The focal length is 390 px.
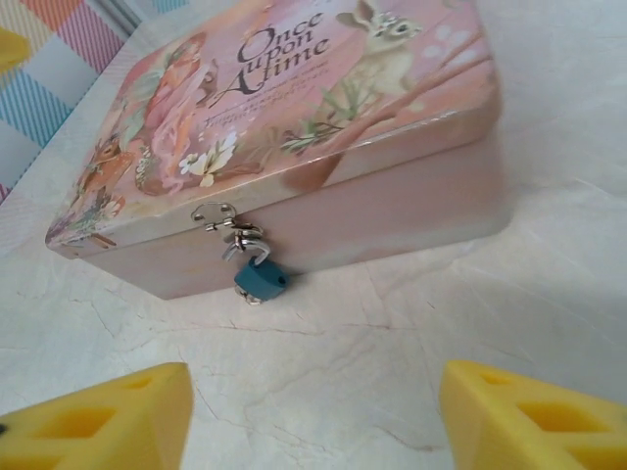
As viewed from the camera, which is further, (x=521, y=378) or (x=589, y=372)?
(x=589, y=372)

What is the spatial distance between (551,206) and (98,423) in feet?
0.637

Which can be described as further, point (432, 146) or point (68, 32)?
point (68, 32)

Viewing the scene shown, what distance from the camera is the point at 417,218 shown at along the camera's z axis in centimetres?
17.3

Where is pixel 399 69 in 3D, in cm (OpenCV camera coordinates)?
(3.5, -6.4, 14.6)

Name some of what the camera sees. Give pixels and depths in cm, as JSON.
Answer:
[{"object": "blue padlock", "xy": [261, 279], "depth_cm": 20.5}, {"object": "pink tin", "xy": [392, 206], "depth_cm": 16.4}, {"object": "hasp", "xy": [220, 217], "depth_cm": 17.2}]

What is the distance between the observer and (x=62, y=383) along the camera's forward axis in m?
0.287

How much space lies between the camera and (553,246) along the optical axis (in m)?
0.171

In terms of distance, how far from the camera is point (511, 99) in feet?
0.725

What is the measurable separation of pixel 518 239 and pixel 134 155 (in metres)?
0.209

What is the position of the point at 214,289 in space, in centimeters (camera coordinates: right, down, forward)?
(-6.2, 3.5, 25.4)

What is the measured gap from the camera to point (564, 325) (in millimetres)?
153

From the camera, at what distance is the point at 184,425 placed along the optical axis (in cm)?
9.1

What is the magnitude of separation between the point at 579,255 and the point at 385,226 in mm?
83

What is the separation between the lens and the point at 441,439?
154mm

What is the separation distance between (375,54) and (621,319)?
0.465ft

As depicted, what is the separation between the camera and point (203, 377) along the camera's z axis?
8.93 inches

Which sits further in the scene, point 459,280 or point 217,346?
point 217,346
